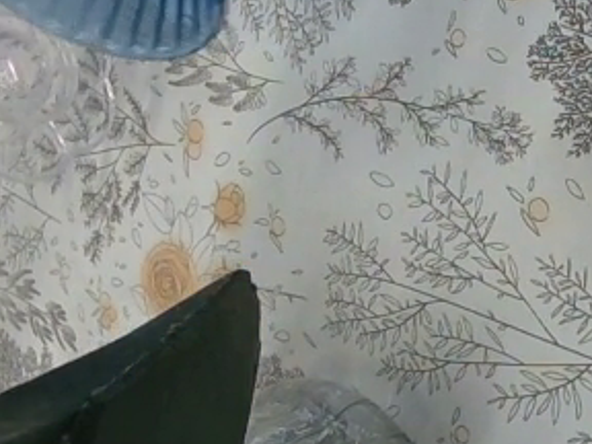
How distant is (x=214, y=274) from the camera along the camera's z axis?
0.360 m

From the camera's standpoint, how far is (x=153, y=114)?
15.12 inches

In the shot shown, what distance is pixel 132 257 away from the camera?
1.314 feet

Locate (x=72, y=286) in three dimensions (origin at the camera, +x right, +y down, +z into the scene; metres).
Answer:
(-0.111, 0.033, 0.439)

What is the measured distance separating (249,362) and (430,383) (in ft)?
0.491

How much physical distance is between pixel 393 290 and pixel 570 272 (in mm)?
71

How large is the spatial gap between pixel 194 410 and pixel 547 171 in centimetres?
16.3

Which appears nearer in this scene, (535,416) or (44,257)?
(535,416)

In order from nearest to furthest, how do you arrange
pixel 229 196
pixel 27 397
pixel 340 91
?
pixel 27 397
pixel 340 91
pixel 229 196

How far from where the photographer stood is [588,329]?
0.237 m

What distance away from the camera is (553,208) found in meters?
0.243

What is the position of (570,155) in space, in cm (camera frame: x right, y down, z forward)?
(8.4, -2.0, 23.8)

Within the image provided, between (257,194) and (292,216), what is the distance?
0.072ft

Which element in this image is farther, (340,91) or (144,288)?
(144,288)

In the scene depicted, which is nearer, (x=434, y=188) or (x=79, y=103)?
(x=434, y=188)

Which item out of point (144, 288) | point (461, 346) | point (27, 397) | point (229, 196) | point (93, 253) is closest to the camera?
point (27, 397)

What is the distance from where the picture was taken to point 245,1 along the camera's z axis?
1.103 feet

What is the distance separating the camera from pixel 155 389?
0.332 ft

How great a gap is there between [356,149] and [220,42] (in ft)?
0.287

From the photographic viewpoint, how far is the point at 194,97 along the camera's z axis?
1.189 feet

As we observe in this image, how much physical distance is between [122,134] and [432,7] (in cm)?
18.5

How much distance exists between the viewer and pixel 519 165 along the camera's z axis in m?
0.251

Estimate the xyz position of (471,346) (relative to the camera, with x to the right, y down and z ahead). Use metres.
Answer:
(0.059, 0.042, 0.268)
